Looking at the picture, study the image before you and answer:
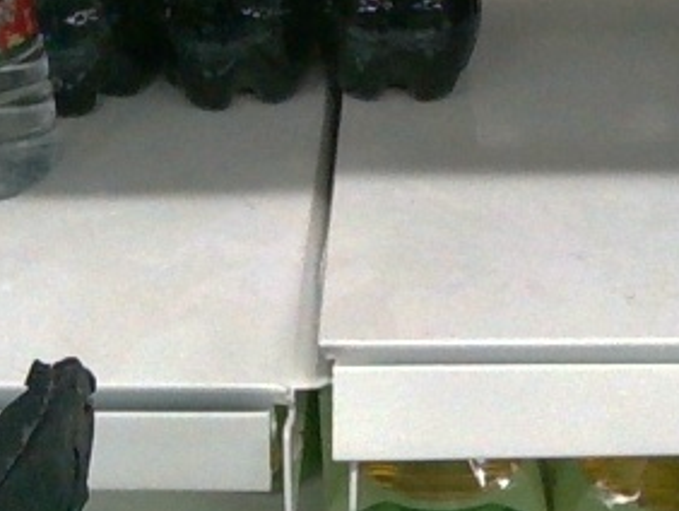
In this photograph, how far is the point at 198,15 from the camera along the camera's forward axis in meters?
0.429

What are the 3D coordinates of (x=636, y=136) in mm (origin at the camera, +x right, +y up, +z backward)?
(132, 53, -416)

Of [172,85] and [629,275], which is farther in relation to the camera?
[172,85]

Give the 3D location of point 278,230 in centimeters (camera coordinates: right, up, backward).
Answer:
(-2.4, 1.0, -38.3)

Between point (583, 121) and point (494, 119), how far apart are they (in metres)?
0.040

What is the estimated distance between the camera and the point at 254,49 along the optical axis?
0.442 m

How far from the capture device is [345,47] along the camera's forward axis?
0.438 metres

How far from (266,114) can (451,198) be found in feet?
0.397

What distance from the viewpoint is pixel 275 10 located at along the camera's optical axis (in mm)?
435

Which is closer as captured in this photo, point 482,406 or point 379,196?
point 482,406

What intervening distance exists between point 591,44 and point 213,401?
0.962ft

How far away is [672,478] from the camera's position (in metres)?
0.354

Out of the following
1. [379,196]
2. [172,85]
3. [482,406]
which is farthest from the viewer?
[172,85]

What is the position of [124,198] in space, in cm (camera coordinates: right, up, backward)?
(-8.9, 2.4, -40.3)

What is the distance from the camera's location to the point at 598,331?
1.009 feet

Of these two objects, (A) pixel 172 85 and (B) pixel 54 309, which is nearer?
(B) pixel 54 309

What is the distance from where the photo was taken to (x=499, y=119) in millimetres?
431

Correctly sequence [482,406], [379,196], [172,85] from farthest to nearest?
[172,85] → [379,196] → [482,406]

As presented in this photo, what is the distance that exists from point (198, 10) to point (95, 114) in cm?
7.6

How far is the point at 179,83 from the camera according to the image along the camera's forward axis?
0.483 meters

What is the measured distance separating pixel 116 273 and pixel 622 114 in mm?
235

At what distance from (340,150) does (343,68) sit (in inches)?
2.11

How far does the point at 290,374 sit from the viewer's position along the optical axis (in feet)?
1.045
